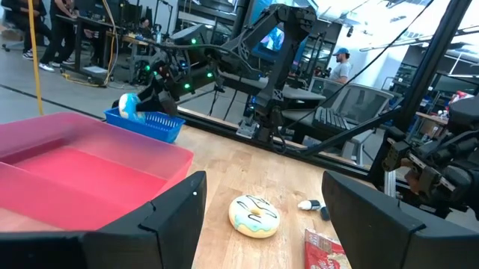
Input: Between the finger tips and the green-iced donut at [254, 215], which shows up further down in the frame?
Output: The green-iced donut at [254, 215].
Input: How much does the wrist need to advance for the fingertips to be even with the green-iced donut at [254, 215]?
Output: 211 millimetres.
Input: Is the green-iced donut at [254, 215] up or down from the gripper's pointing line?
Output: Down.
